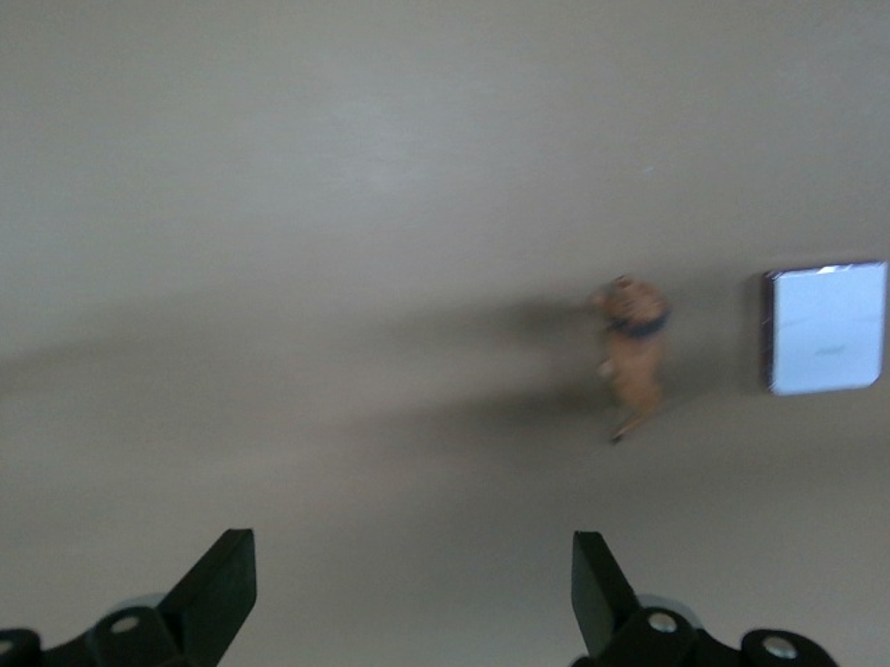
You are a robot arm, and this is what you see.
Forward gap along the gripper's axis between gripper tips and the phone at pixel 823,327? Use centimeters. 21 centimeters
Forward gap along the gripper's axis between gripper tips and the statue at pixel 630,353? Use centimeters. 18 centimeters
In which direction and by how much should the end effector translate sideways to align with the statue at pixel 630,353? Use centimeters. right by 12 centimeters
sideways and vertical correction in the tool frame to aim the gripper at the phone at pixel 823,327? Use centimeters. right by 27 centimeters; up by 5 centimeters
